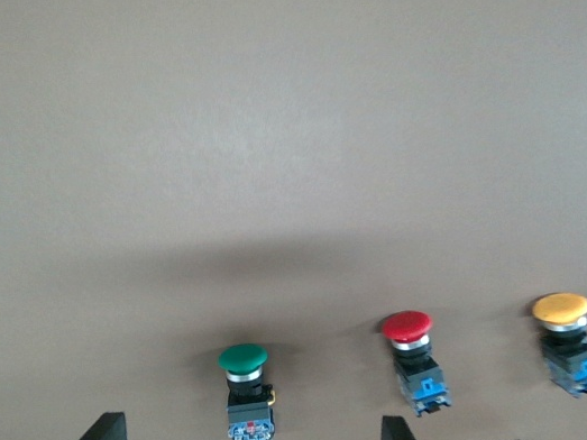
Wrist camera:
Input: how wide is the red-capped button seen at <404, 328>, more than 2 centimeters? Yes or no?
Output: Yes
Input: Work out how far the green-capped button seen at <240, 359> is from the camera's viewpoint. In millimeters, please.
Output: 341 millimeters
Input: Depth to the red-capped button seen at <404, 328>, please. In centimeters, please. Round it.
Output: 34 centimeters
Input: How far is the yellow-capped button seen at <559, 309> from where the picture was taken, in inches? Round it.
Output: 14 inches
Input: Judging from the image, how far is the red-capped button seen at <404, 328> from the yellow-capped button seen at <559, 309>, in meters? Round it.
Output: 0.13 meters
